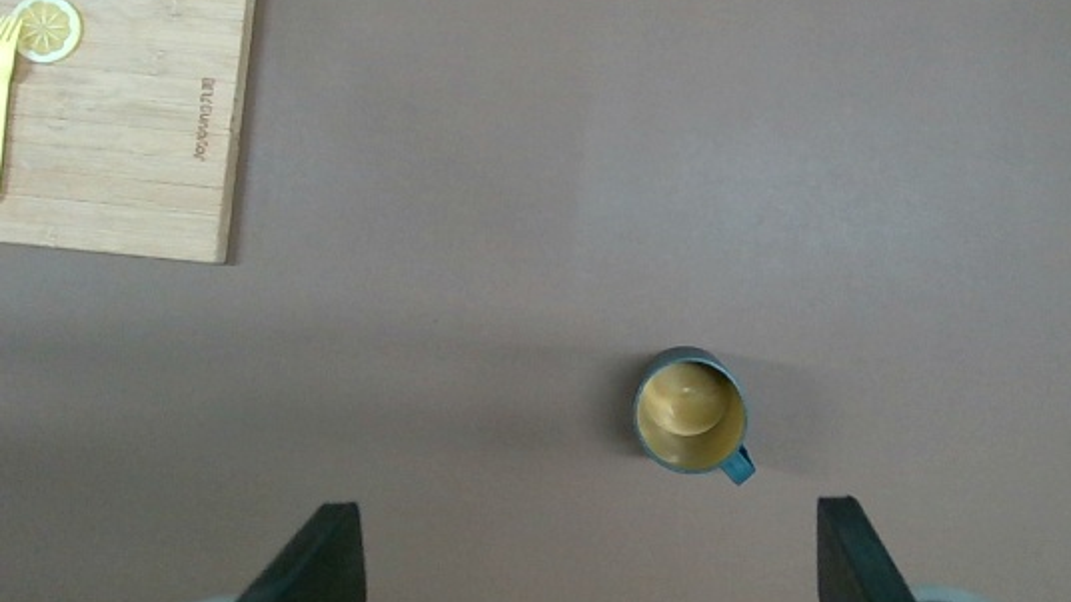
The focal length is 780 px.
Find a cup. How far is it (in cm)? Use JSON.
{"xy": [690, 407], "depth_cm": 64.1}
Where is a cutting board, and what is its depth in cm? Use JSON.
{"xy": [122, 141], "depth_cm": 64.7}
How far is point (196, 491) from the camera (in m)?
0.652
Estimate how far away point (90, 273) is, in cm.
66.0
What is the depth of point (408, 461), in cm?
64.8
